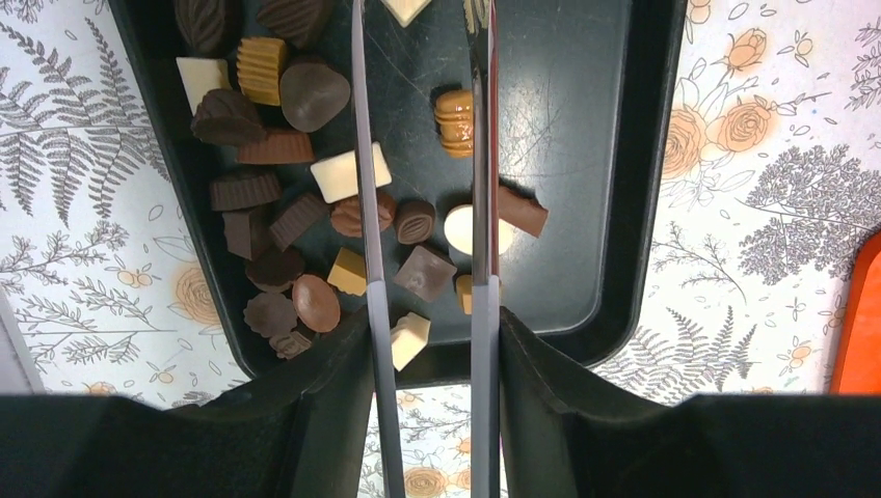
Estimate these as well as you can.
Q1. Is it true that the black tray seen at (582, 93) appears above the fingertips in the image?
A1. Yes.

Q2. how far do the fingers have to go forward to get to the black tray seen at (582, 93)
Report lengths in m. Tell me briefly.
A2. Around 0.127 m to go.

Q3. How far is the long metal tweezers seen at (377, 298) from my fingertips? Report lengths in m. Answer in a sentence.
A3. I estimate 0.025 m.

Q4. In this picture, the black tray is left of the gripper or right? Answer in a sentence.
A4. For the black tray, it's right.

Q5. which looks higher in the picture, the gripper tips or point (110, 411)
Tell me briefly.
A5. In the picture, the gripper tips appear higher than point (110, 411).

